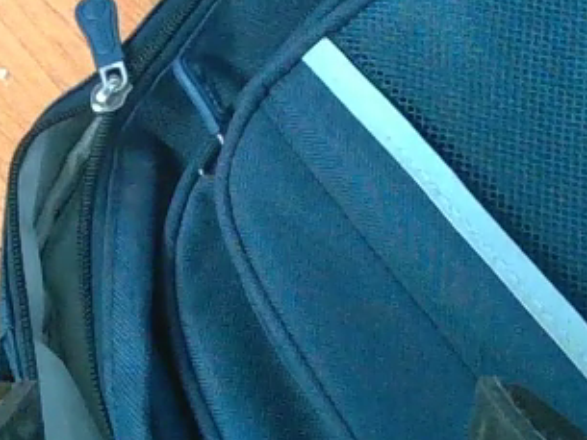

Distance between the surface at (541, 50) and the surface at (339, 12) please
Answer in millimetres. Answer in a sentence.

A straight line from the surface at (541, 50) to the surface at (339, 12) would be 53 mm long.

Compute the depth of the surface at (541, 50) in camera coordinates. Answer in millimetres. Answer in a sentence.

The range from the camera to the surface at (541, 50) is 192 mm.

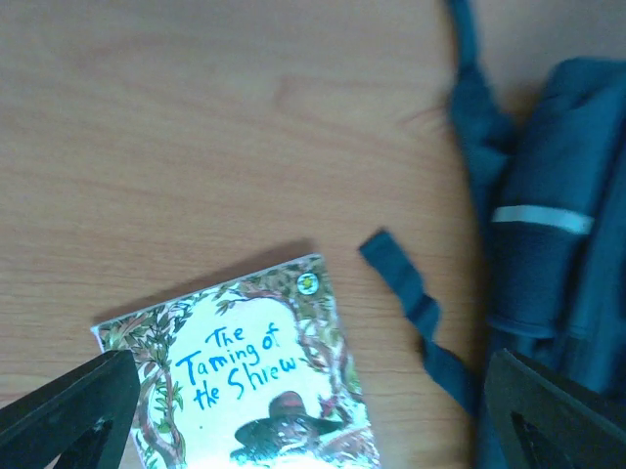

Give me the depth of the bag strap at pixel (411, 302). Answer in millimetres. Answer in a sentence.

The estimated depth of the bag strap at pixel (411, 302) from the camera is 252 mm.

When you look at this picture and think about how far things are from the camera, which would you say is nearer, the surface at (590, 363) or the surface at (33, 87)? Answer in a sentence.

Between the surface at (590, 363) and the surface at (33, 87), the one closer to the camera is the surface at (33, 87).

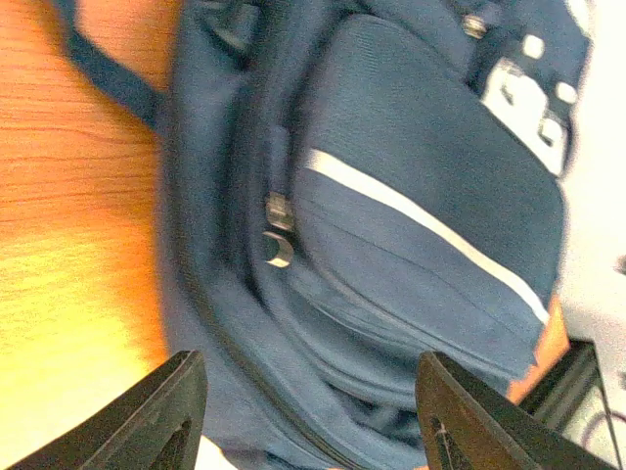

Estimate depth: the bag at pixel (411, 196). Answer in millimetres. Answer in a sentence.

Along the camera's viewing axis, the bag at pixel (411, 196) is 193 mm out.

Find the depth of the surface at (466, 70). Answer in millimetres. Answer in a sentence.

From where the picture was taken, the surface at (466, 70) is about 265 mm away.

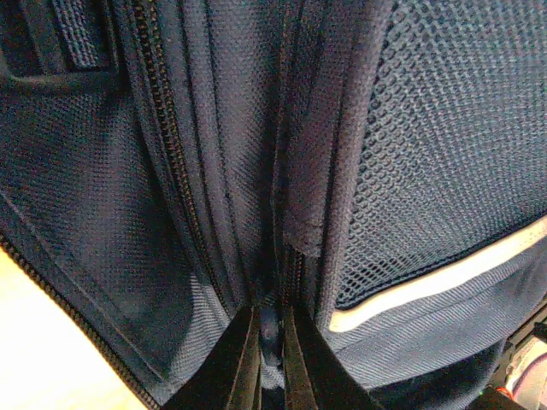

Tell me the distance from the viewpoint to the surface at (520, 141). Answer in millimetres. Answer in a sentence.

The surface at (520, 141) lies at roughly 92 mm from the camera.

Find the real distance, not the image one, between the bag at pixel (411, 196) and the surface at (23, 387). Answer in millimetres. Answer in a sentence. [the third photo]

The vector from the bag at pixel (411, 196) to the surface at (23, 387) has a length of 203 mm.

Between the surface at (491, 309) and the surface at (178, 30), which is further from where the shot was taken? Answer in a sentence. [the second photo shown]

In terms of distance to the camera, between the surface at (178, 30) and the surface at (491, 309) the larger belongs to the surface at (491, 309).

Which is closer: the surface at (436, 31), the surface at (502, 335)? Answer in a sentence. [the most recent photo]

Between the surface at (436, 31) and the surface at (502, 335), the lens is nearest to the surface at (436, 31).

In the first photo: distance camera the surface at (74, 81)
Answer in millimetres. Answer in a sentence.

From the lens, the surface at (74, 81) is about 280 mm away.

